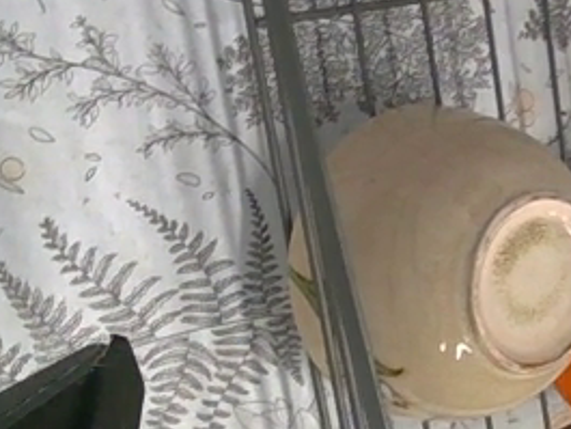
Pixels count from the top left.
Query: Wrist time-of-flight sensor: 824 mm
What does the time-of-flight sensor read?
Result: The time-of-flight sensor reads 824 mm.
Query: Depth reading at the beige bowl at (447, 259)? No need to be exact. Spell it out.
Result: twenty-eight centimetres
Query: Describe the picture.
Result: An upside-down beige bowl sits in a metal wire rack on a pale cloth printed with grey ferns and leafy branches, with a dark gripper part at the lower left.
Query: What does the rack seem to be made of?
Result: Metal wire
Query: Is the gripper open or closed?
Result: Can't tell from this view
